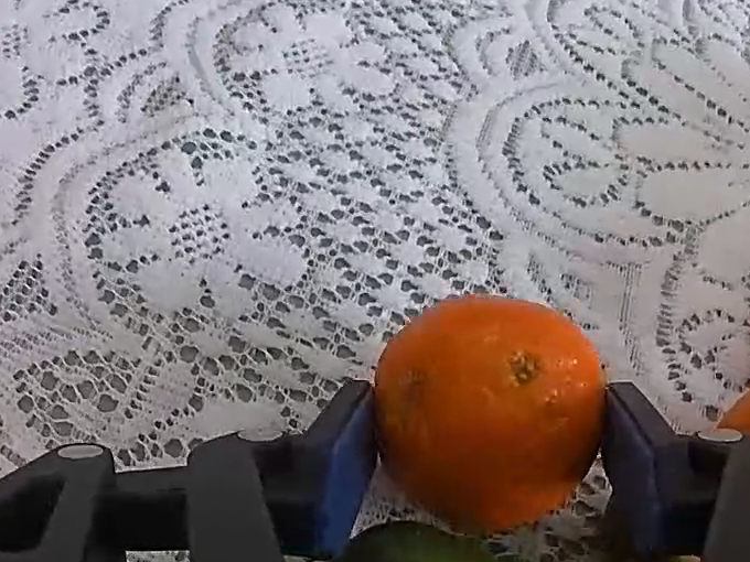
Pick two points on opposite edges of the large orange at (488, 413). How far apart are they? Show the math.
Real span: about 4.2 cm
Edges: (488, 298), (488, 531)
Span in pixels = 531 - 298 = 233 px
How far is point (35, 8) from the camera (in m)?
0.23
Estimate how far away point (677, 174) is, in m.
0.26
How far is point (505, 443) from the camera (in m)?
0.13
